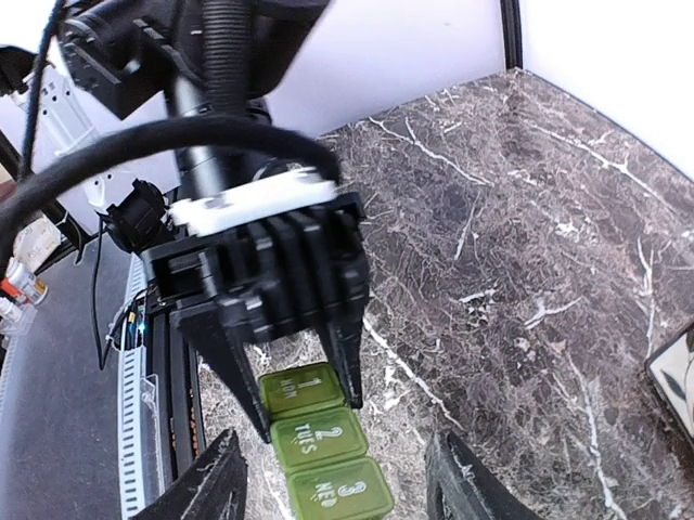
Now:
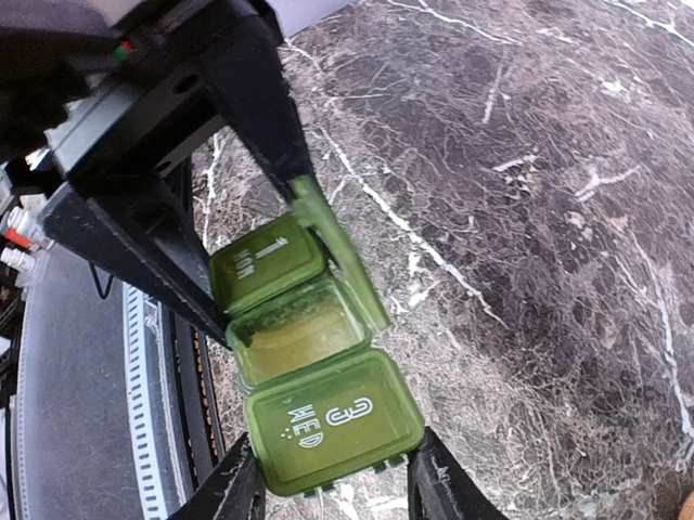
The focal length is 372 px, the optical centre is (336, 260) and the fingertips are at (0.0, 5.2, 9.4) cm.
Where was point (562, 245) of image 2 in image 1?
[510, 365]
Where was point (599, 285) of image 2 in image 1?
[537, 396]
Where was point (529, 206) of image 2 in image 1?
[486, 332]
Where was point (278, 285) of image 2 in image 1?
[312, 408]
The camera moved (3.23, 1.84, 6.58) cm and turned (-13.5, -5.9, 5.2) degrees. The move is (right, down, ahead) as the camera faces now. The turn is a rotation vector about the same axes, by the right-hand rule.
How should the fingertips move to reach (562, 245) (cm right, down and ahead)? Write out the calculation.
Same point in image 1: (510, 365)
Lens distortion: too large to triangulate
Estimated depth ≈ 23.4 cm
Right of the camera ≈ 16.2 cm
Down from the camera ≈ -1.1 cm
From the fingertips = (right, down, depth) - fingertips = (16.2, -1.1, 23.4) - (0.0, 5.2, 9.4) = (16.2, -6.3, 14.0) cm
Is that point where the fingertips would close? no
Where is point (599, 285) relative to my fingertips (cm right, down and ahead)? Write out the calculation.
Same point in image 1: (537, 396)
Lens distortion: too large to triangulate
Estimated depth ≈ 21.1 cm
Right of the camera ≈ 18.0 cm
Down from the camera ≈ 1.7 cm
From the fingertips = (right, down, depth) - fingertips = (18.0, 1.7, 21.1) - (0.0, 5.2, 9.4) = (18.0, -3.5, 11.7) cm
Is that point where the fingertips would close? no
